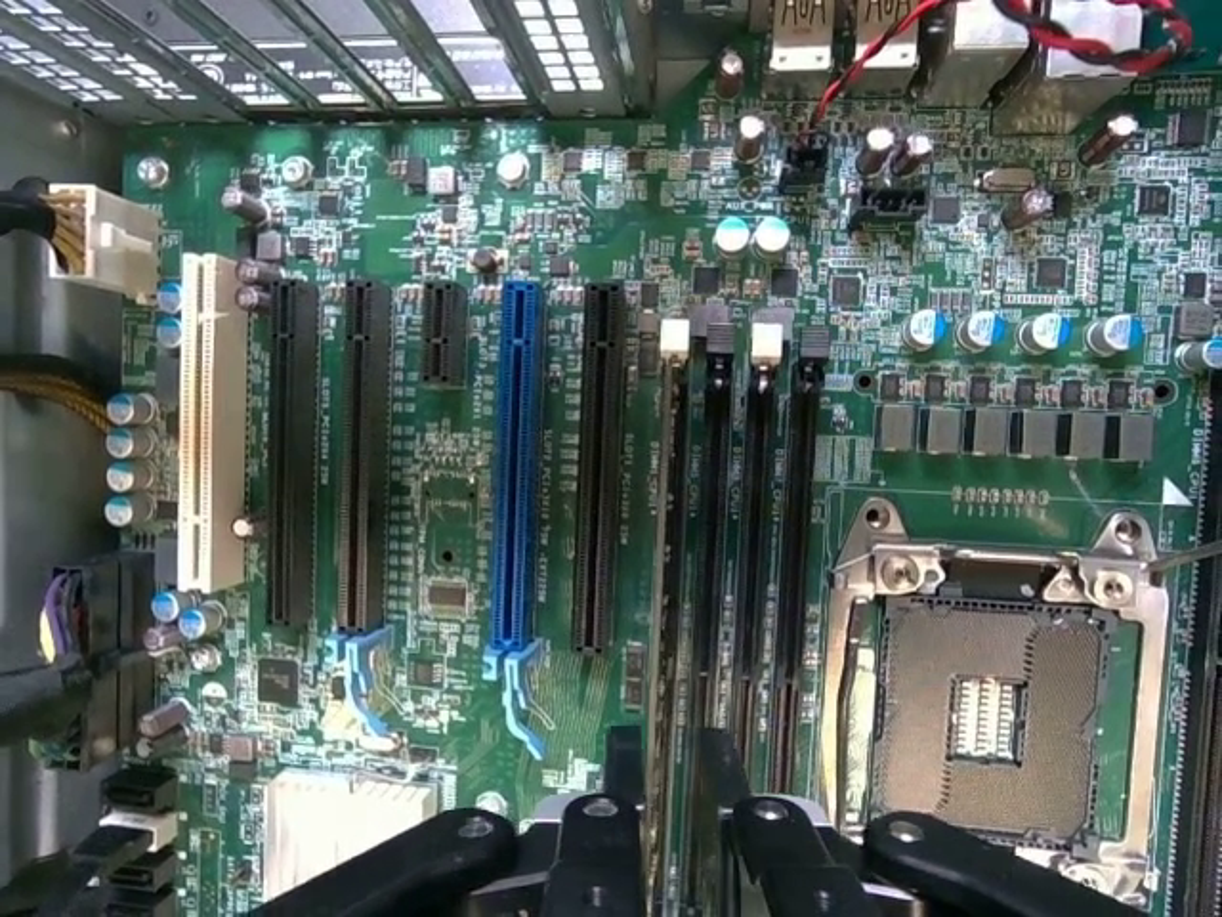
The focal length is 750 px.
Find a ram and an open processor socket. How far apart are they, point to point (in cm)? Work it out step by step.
Ram: pixel (671, 572), depth ~ 18.7 cm
Open processor socket: pixel (984, 688), depth ~ 18.0 cm
Gap in the image plane ~ 8.0 cm
Depth gap = 18.7 - 18.0 = 0.7 cm
Total distance = sqrt(gap in the image plane**2 + depth gap**2) = sqrt(8.0**2 + 0.7**2) = 8.0 cm
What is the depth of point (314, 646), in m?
0.204
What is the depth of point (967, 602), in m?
0.179
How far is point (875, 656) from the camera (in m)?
0.183
